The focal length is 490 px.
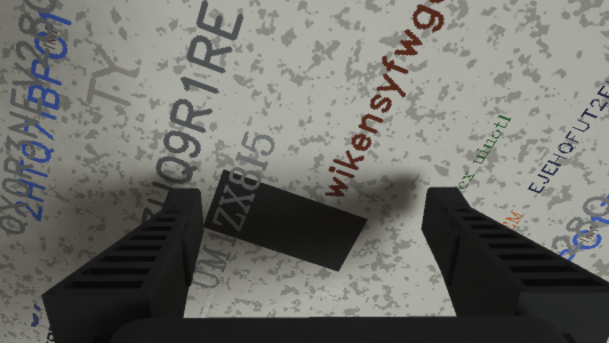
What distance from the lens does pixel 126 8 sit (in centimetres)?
13.5

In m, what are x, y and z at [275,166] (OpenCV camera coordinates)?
(-0.009, -0.002, 0.158)

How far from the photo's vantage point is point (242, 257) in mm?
176

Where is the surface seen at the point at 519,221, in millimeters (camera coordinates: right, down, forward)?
(71, 16, 167)

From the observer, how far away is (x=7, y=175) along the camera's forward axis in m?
0.16

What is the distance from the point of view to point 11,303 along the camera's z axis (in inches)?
7.43

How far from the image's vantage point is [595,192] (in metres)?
0.16

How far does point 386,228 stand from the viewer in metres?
0.17

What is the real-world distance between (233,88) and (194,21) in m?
0.02

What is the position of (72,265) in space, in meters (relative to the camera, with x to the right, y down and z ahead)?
(-0.086, 0.035, 0.179)

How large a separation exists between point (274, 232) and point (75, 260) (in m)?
0.07

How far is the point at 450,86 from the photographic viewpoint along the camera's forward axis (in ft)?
0.47

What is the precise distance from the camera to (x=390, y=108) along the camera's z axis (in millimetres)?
148

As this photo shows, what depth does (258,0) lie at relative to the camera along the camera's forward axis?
0.438ft
